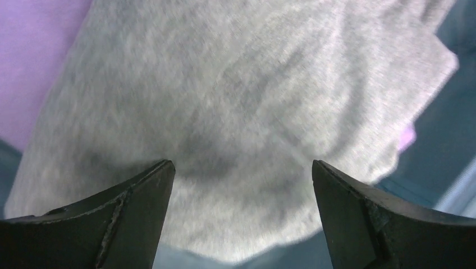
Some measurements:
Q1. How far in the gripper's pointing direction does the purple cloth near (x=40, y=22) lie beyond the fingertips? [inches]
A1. 1.0 in

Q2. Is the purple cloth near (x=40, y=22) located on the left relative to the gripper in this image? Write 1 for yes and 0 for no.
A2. 1

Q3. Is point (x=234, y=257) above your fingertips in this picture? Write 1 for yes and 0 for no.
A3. 0

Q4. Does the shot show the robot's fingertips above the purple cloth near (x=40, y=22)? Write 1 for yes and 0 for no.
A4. 0

